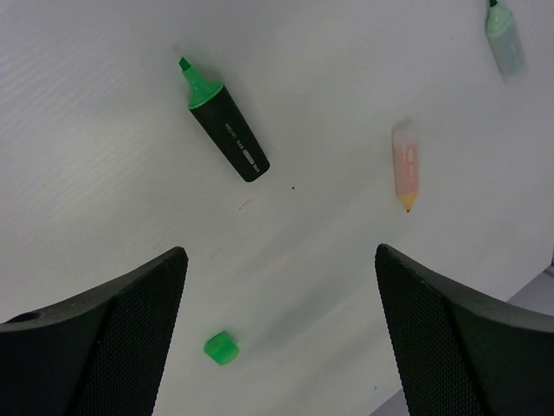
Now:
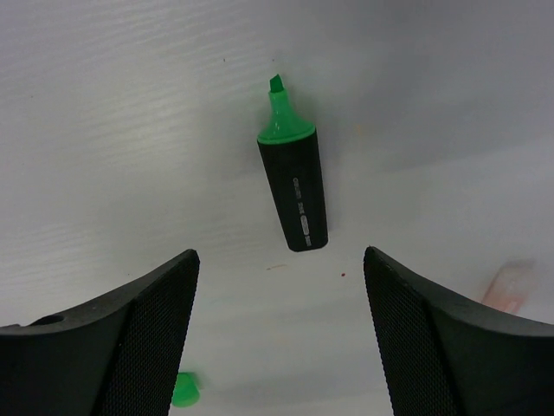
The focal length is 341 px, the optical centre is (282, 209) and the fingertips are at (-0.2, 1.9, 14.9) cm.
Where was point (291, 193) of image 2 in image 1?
[228, 136]
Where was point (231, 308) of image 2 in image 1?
[227, 255]
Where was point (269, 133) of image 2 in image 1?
[194, 100]
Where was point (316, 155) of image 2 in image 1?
[231, 101]
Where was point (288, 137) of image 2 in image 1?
[208, 96]
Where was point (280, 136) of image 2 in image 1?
[202, 99]
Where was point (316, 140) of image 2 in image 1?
[227, 91]
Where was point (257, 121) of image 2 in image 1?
[183, 95]
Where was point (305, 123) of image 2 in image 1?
[215, 82]
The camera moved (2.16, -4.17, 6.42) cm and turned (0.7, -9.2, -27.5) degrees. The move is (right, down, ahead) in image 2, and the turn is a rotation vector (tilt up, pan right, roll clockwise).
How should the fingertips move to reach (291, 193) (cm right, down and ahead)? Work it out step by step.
Match in image 1: (228, 136)
Lens distortion: small
Corrected for the turn = (228, 136) rotated by (-0.7, 9.2, 27.5) degrees = (320, 137)
Disparity in y = 137 - 193 = -56 px
Pixels from centre = 137 - 209 = -72 px
Depth = (focal length · move down - pixels from centre · move ahead) / disparity = (341 · (-4.17) - (-72) · 6.42) / (-56) = (-1421.97 - (-462.24)) / (-56) = -959.73 / (-56) = 17.1 cm
Right of the camera = (x - centre x) · depth / focal length = (291 - 282) · 17.1 / 341 = 0.5 cm
Down from the camera = (y - centre y) · depth / focal length = (193 - 209) · 17.1 / 341 = -0.8 cm
Offset = (right, down, depth) - fingertips = (0.5, -0.8, 17.1) - (-0.2, 1.9, 14.9) = (0.7, -2.7, 2.2) cm
Would closing now pinch that exact spot? no
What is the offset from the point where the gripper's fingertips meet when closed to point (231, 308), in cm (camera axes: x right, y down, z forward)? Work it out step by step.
Match in image 1: (227, 255)
Lens distortion: small
Corrected for the turn = (227, 255) rotated by (-0.7, 9.2, 27.5) degrees = (264, 241)
Disparity in y = 241 - 308 = -67 px
Pixels from centre = 241 - 209 = 32 px
Depth = (focal length · move down - pixels from centre · move ahead) / disparity = (341 · (-4.17) - 32 · 6.42) / (-67) = (-1421.97 - 205.44) / (-67) = -1627.41 / (-67) = 24.3 cm
Right of the camera = (x - centre x) · depth / focal length = (231 - 282) · 24.3 / 341 = -3.6 cm
Down from the camera = (y - centre y) · depth / focal length = (308 - 209) · 24.3 / 341 = 7.1 cm
Offset = (right, down, depth) - fingertips = (-3.6, 7.1, 24.3) - (-0.2, 1.9, 14.9) = (-3.4, 5.2, 9.4) cm
Would closing now pinch that exact spot? no
